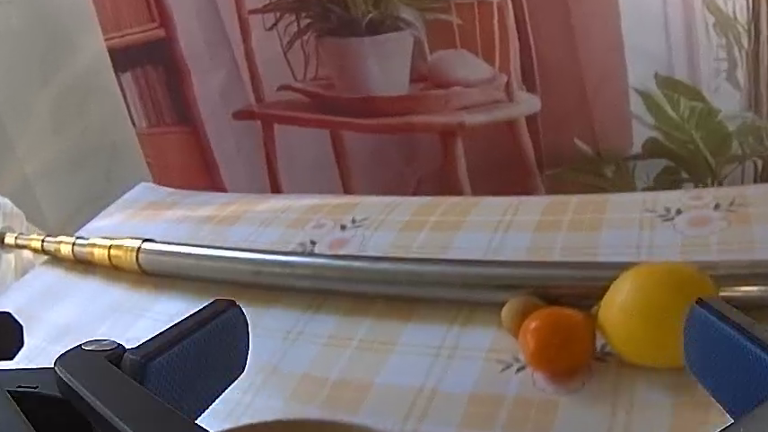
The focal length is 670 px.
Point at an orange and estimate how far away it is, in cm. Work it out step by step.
Location: (559, 339)
Endpoints: (519, 344), (595, 344)
Span in pixels = 595 - 519 = 76 px
True span ~ 3.9 cm
Depth = focal length * true span / span in pixels = 670 * 3.9 / 76 = 34.4 cm
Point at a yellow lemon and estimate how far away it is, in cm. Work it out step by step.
Location: (643, 305)
Endpoints: (628, 361), (673, 262)
Span in pixels = sqrt((673 - 628)**2 + (361 - 262)**2) = 109 px
True span ~ 5.4 cm
Depth = focal length * true span / span in pixels = 670 * 5.4 / 109 = 33.2 cm
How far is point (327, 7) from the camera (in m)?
0.843
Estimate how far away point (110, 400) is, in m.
0.071
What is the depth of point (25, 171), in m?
1.216
